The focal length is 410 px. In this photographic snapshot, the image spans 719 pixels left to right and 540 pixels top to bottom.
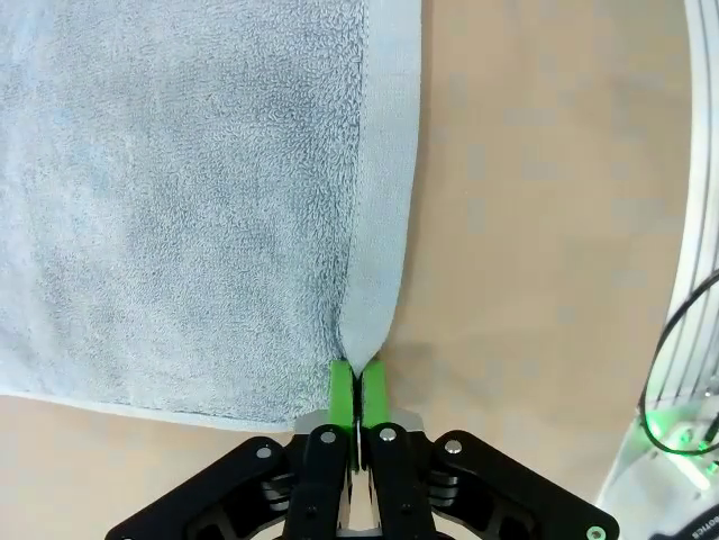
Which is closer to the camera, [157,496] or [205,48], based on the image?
[205,48]

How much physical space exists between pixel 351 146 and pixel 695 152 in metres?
0.33

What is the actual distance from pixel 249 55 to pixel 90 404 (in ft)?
0.57

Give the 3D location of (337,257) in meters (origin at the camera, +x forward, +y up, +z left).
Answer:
(0.141, 0.007, 0.007)

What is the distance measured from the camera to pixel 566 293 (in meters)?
0.15

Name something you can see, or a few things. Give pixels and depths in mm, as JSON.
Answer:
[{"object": "pale blue towel", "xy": [192, 191], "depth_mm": 134}]

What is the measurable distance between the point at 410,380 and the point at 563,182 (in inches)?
3.79

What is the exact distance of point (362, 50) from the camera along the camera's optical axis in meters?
0.12

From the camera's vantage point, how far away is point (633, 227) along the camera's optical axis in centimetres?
13.8

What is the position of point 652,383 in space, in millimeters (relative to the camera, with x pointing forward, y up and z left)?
(326, -106, -295)

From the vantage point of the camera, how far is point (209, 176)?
0.13 m

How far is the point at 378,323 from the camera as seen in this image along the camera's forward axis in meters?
0.15

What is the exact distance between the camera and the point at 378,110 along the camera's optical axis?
0.12m

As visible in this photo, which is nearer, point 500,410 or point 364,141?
point 364,141

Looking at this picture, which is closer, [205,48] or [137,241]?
[205,48]

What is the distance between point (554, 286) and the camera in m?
0.15

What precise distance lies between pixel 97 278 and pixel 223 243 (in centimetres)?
6.0

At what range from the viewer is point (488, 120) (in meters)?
0.13
